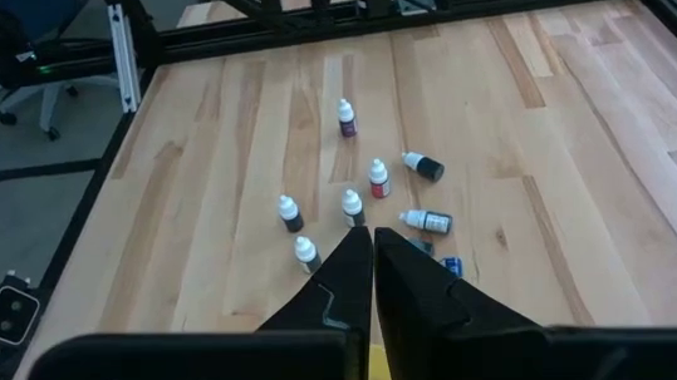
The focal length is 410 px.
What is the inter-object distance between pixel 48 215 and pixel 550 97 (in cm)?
189.2

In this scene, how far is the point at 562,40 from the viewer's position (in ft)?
1.74

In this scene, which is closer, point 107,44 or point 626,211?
point 626,211

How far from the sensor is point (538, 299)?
0.34 m

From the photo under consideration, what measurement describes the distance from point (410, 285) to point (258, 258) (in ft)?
1.13

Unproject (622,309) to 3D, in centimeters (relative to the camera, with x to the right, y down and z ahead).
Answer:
(22.2, 9.3, 32.0)

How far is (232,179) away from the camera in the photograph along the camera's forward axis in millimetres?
473

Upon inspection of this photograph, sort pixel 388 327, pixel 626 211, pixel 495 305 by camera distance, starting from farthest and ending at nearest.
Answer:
1. pixel 626 211
2. pixel 388 327
3. pixel 495 305

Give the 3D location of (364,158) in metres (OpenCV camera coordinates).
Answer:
(0.030, -0.036, 0.461)

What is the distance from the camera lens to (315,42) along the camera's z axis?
24.58 inches

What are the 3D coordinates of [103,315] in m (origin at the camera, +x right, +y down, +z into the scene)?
(-0.224, 0.120, 0.391)

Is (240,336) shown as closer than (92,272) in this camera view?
Yes

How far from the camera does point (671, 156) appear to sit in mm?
396

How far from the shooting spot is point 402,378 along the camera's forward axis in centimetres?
8.5

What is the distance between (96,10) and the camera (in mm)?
2291

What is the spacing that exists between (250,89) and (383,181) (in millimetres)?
274

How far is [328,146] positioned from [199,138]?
0.17 metres

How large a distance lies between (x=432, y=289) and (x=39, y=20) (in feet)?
7.70

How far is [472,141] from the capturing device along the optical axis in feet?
1.48

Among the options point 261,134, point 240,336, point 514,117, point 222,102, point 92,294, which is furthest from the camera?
point 222,102

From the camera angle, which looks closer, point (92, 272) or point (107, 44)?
point (92, 272)

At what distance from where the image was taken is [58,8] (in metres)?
1.86

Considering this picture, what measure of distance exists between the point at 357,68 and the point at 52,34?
207.9 cm
